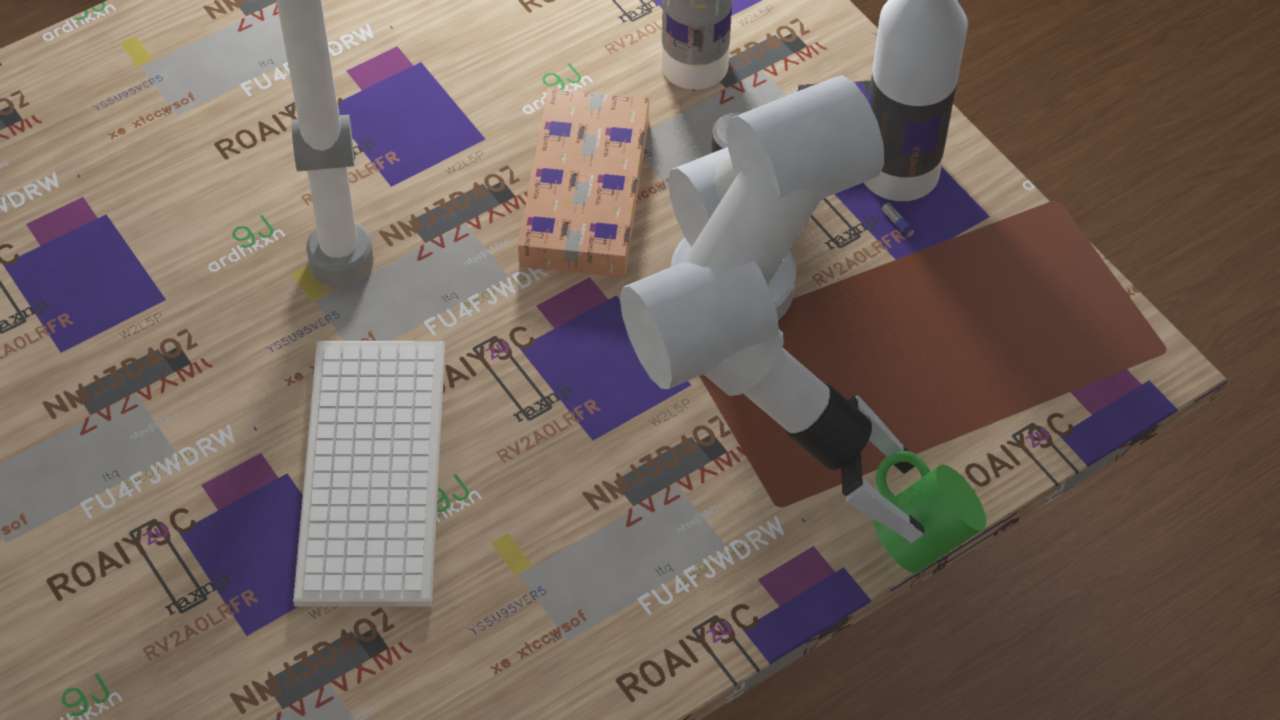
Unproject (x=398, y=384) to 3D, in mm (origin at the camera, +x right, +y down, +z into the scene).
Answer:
(-243, 25, 2303)

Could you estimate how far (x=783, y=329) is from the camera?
236.9cm

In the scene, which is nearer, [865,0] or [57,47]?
[57,47]

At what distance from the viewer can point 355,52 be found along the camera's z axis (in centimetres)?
258.0

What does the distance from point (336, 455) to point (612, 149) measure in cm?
46.2

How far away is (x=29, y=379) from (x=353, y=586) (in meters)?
0.42

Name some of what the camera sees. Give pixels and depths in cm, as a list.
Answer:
- battery [898, 220]: 244.0 cm
- keyboard [371, 475]: 224.5 cm

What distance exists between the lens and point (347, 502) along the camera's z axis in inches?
87.55

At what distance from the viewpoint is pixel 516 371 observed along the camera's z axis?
2335 millimetres

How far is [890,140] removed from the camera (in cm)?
239.3

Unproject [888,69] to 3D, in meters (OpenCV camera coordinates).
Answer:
(0.251, -0.294, 2.317)

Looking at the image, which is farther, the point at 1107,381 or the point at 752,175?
the point at 1107,381

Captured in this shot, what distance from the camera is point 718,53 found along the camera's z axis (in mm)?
2519

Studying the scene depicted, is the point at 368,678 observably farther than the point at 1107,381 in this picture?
No

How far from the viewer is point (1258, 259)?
3.47m

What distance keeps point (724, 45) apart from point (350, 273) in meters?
0.49

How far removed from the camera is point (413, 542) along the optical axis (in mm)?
2199

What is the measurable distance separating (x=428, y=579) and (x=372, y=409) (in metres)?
0.20
